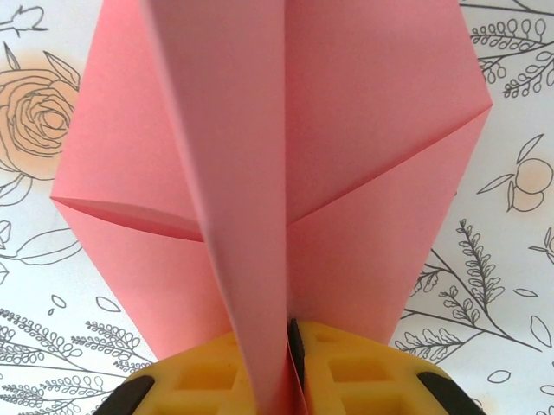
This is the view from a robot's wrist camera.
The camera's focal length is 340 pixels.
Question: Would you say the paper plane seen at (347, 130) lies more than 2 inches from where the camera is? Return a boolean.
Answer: true

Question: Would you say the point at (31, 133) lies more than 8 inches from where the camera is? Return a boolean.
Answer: false

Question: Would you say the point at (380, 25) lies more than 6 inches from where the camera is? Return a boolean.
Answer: false

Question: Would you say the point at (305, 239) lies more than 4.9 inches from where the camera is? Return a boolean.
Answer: false

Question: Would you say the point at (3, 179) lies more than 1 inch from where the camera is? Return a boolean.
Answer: true

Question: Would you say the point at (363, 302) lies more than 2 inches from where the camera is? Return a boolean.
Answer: true

